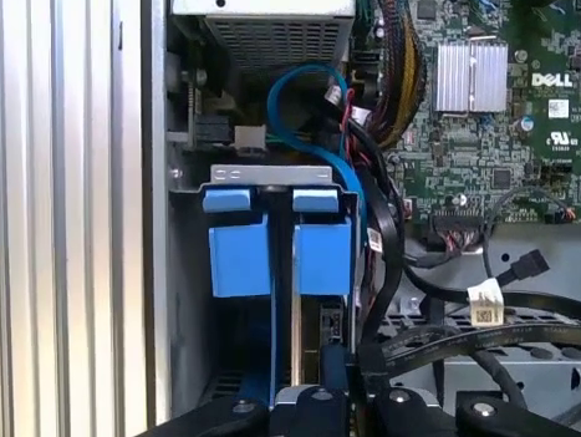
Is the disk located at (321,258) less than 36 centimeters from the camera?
Yes
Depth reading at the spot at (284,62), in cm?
22.4 centimeters
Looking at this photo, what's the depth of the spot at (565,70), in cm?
30.1 centimeters
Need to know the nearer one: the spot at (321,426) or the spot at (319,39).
The spot at (321,426)
